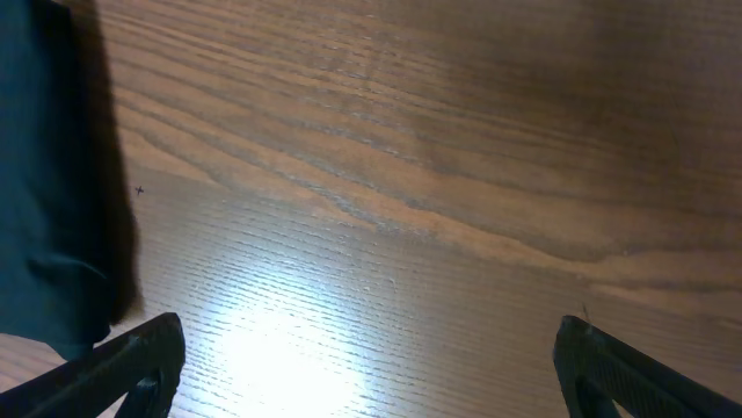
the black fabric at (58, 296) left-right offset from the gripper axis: 0.204 metres left
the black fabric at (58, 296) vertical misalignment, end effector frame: 0.084 metres down
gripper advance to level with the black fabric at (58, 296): 0.125 metres
